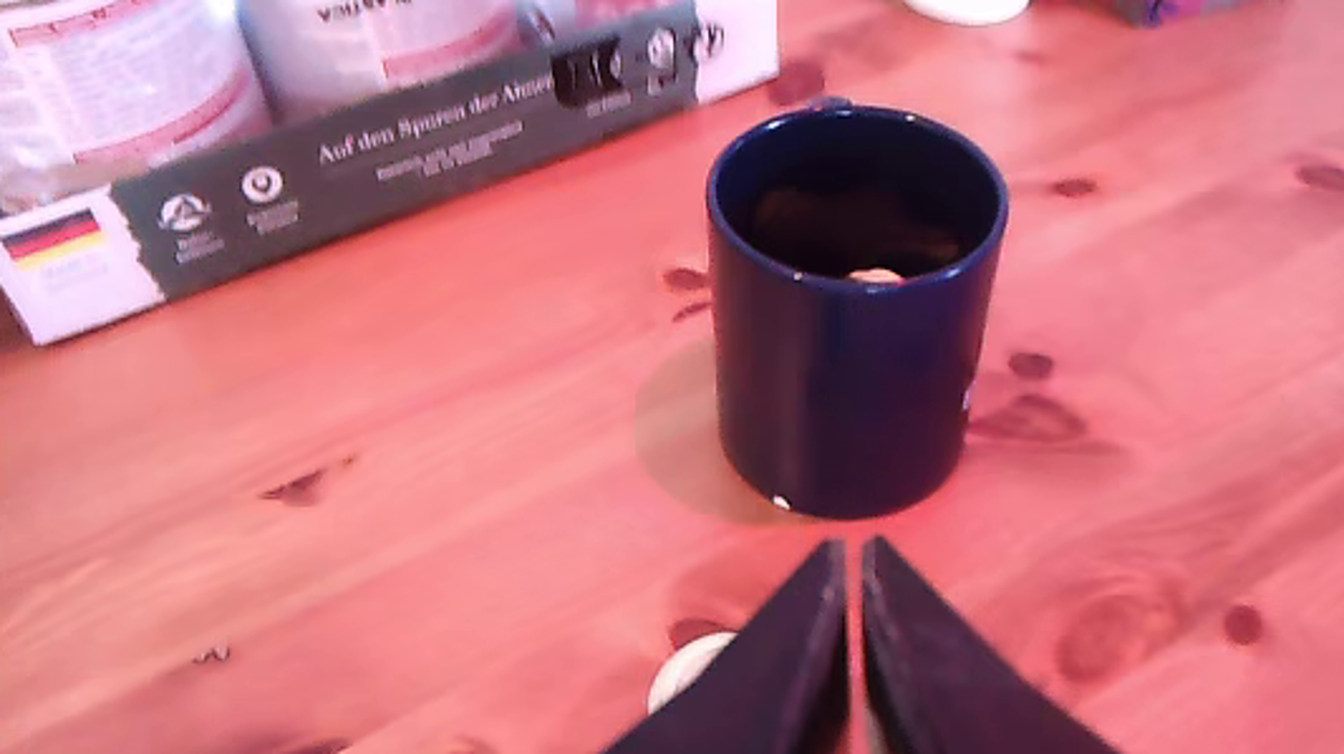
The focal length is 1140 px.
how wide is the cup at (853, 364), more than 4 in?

No

